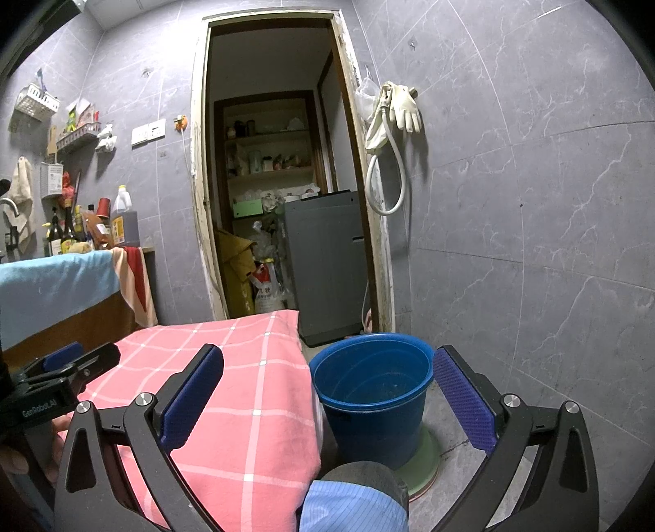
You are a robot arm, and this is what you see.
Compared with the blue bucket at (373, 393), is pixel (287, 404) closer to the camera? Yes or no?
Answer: Yes
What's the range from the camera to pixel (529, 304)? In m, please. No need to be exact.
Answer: 0.47 m or so.
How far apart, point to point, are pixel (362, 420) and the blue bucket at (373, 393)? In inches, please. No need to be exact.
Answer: Just about 10 in.
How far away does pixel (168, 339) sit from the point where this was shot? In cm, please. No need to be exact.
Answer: It's 51 cm away.
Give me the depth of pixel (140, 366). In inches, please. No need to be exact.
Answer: It's 15 in away.
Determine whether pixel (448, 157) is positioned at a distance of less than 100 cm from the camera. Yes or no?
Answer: Yes
